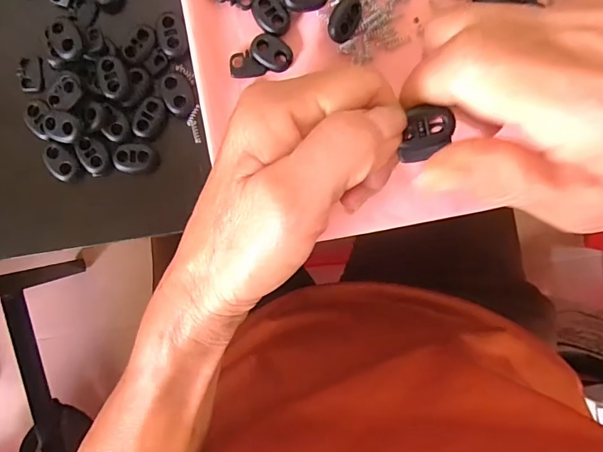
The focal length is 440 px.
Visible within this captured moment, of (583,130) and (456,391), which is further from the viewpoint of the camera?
(456,391)

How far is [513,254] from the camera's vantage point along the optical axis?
0.450 meters

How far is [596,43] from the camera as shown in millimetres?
136

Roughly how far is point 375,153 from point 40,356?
704 millimetres

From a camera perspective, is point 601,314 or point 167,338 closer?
point 167,338

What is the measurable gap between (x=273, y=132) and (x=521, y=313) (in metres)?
0.383

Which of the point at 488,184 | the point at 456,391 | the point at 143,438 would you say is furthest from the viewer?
the point at 456,391

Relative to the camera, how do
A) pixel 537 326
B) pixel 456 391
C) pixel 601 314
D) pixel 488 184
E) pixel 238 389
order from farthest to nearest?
1. pixel 601 314
2. pixel 537 326
3. pixel 238 389
4. pixel 456 391
5. pixel 488 184

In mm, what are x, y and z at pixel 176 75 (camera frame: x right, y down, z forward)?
(-62, -73, 209)

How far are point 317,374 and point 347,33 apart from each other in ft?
0.670

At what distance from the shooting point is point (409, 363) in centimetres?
28.4

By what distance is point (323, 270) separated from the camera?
26.11 inches

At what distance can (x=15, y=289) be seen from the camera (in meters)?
0.622

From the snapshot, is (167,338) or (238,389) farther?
(238,389)

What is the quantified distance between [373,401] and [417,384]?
0.029 m

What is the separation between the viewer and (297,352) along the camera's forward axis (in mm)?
311

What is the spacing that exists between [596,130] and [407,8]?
0.124 m

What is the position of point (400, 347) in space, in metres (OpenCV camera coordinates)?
(0.063, 0.081, 0.298)

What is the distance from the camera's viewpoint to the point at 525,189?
155 millimetres

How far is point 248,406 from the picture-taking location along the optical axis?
0.264m

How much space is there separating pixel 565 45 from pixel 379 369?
205 mm

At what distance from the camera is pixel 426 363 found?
0.920 ft

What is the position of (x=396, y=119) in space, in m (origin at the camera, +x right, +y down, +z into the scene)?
(0.031, -0.036, 0.155)
